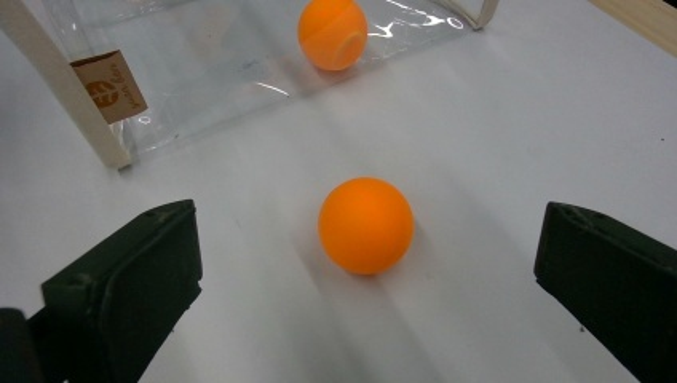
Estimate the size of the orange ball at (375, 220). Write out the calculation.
Actual size ≈ 3.8 cm
Opposite edges: (323, 247), (407, 205)
Size in the image = √((407 − 323)² + (247 − 205)²) = 94 px
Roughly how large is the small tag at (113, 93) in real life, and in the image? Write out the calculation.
Actual size ≈ 2.9 cm
Opposite edges: (95, 57), (125, 117)
Size in the image = √((125 − 95)² + (117 − 57)²) = 67 px
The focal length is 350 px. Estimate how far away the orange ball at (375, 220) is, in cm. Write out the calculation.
Depth = focal length × actual size / size in the image = 350 × 3.8 / 94 = 14.1 cm
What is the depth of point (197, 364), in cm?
13.6
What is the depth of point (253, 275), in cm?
15.4
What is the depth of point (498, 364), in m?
0.139
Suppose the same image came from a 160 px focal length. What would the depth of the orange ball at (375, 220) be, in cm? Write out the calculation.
Depth = focal length × actual size / size in the image = 160 × 3.8 / 94 = 6.5 cm
